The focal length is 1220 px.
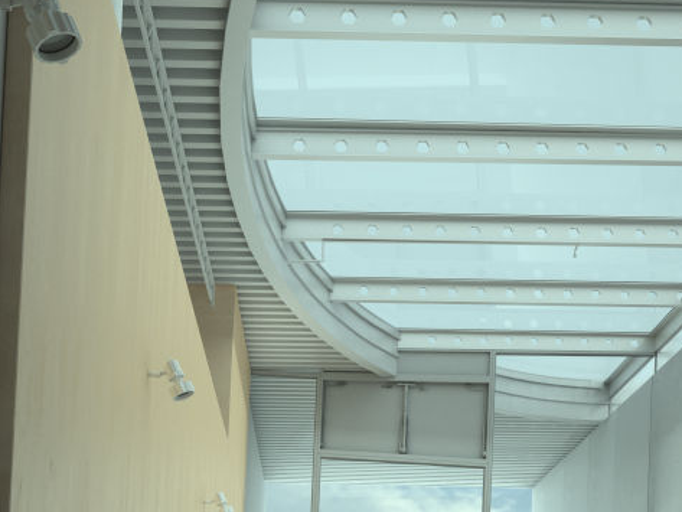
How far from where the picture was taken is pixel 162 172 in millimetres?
9490

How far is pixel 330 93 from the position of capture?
950 centimetres

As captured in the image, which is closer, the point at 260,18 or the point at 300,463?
the point at 260,18

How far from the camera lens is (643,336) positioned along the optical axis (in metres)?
14.9

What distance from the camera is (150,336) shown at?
609cm

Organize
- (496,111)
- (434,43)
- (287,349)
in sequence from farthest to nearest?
1. (287,349)
2. (496,111)
3. (434,43)

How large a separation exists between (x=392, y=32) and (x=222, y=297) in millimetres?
4091

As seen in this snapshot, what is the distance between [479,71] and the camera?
9.21 m

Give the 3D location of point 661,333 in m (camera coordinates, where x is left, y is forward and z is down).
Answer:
(-3.70, 14.64, 0.82)

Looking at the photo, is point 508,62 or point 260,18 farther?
point 508,62

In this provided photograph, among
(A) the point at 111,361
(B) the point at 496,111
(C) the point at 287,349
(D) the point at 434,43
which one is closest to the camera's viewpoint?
(A) the point at 111,361

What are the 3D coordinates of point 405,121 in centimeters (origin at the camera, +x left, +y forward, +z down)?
(-49, 990, -92)

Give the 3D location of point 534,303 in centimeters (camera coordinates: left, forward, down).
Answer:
(-198, 1317, 45)

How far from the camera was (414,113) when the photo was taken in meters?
9.78

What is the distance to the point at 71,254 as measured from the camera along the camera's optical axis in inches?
166

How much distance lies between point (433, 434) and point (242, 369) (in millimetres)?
2593

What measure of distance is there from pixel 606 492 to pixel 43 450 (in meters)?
11.4

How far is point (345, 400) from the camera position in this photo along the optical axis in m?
14.6

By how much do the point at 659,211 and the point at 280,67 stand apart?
4.01 meters

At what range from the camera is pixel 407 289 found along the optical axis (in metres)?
13.2

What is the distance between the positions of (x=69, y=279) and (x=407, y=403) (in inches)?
416

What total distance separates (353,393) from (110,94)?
9.83 metres

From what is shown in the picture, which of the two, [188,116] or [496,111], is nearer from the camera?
[188,116]
